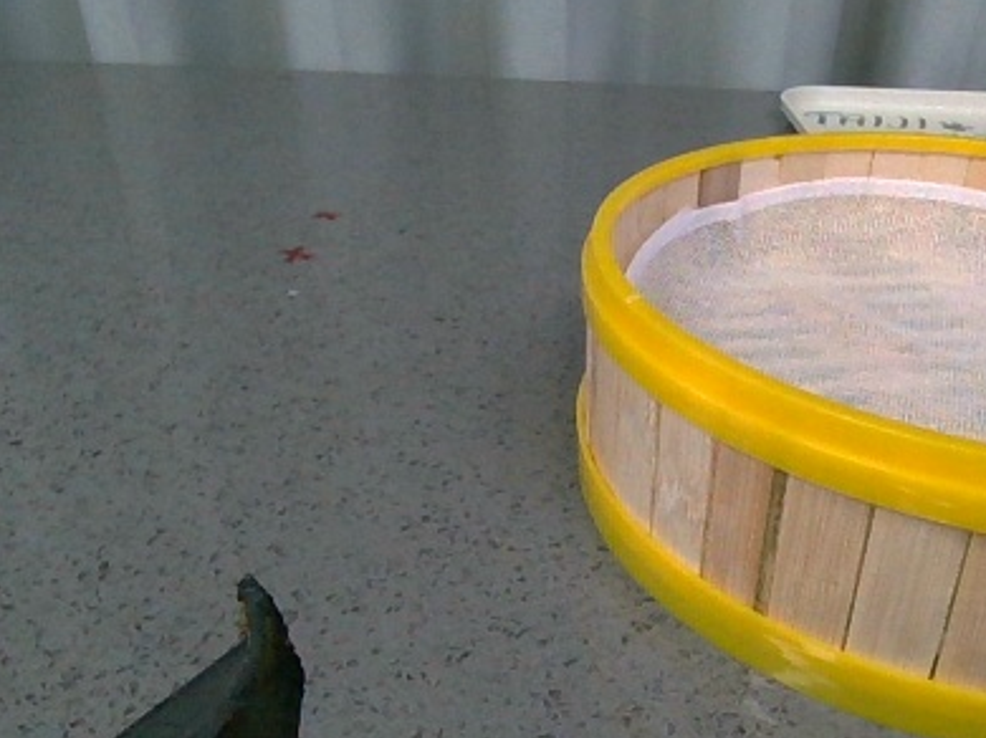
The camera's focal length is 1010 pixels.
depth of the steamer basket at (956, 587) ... 18.6 cm
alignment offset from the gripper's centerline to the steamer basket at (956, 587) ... right by 5.3 cm, down by 4.5 cm
